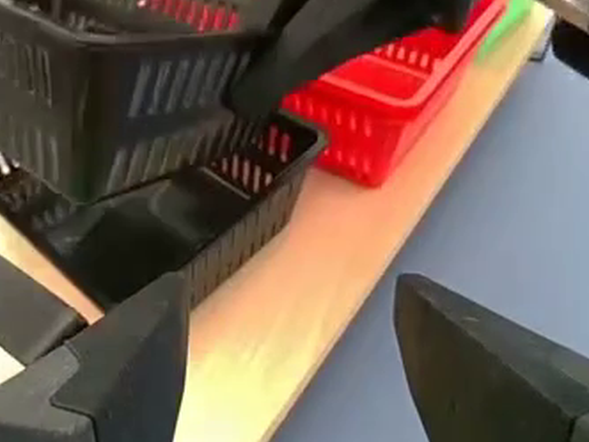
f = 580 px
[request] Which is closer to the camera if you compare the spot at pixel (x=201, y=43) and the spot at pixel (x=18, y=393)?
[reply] the spot at pixel (x=18, y=393)
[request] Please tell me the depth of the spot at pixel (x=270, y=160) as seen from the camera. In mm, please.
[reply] 255 mm
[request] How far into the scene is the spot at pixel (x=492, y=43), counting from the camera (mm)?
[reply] 360 mm
